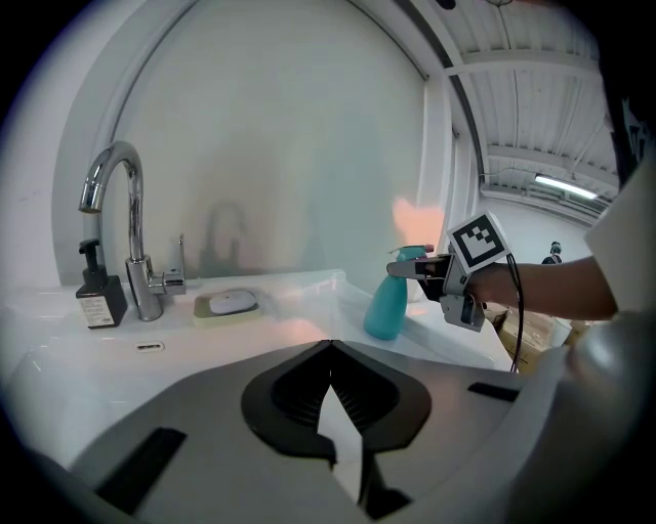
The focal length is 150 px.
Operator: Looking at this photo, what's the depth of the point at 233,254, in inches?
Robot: about 16.1 inches
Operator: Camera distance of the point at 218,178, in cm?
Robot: about 33.2 centimetres
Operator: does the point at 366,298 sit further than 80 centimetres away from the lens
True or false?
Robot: false
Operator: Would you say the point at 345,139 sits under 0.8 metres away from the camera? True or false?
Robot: true
